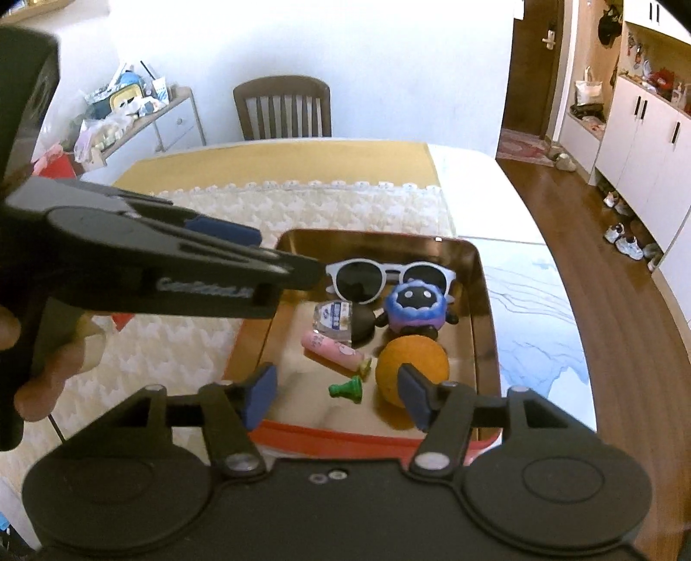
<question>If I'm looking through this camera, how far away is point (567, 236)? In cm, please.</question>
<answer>Close to 145.6 cm.</answer>
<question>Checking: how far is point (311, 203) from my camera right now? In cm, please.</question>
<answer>42.8 cm or so.</answer>
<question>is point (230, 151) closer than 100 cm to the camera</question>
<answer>Yes</answer>
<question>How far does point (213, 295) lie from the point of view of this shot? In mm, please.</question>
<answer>It's about 96 mm away.</answer>
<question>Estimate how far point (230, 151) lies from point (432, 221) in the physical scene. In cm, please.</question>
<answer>Around 43.1 cm, point to point.</answer>
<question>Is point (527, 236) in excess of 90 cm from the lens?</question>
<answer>No</answer>
